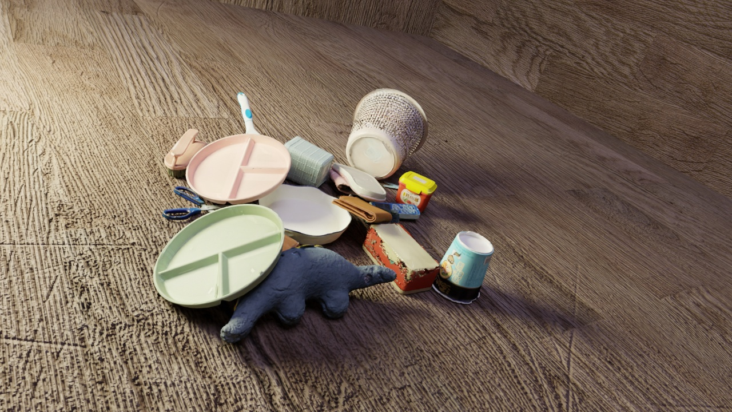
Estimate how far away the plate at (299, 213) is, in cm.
114.4
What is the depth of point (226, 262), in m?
0.871
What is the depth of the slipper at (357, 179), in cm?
130.6
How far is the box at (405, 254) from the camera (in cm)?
108.7
